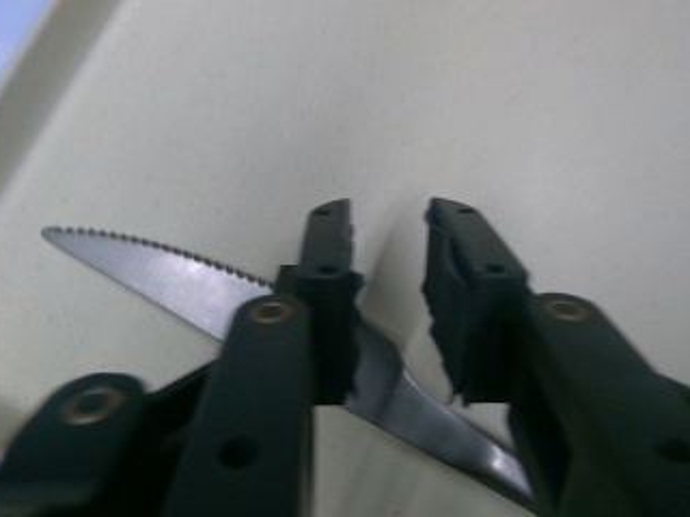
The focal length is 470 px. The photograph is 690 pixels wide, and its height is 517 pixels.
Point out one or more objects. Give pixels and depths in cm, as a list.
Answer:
- metal knife (149, 263): 13.3 cm

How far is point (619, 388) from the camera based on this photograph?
60mm

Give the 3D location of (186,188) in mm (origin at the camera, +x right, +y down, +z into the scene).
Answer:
(-45, -20, 135)

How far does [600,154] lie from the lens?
5.15 inches

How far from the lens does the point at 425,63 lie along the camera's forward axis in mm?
137

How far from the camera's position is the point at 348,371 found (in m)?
0.086

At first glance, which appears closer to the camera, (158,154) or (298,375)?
(298,375)

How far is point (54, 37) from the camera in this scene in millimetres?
131

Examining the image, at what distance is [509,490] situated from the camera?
4.14 inches

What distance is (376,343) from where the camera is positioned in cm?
12.5

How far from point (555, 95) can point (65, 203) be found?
145mm

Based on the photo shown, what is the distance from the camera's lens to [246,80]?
139 mm

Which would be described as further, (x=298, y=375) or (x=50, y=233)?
(x=50, y=233)

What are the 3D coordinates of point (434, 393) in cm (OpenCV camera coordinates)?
(2.4, 3.6, 12.4)

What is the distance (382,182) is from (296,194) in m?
0.025

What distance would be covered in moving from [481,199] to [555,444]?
0.076m

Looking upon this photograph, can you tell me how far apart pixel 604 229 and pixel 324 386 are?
0.093 meters

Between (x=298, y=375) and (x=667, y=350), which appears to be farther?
(x=667, y=350)
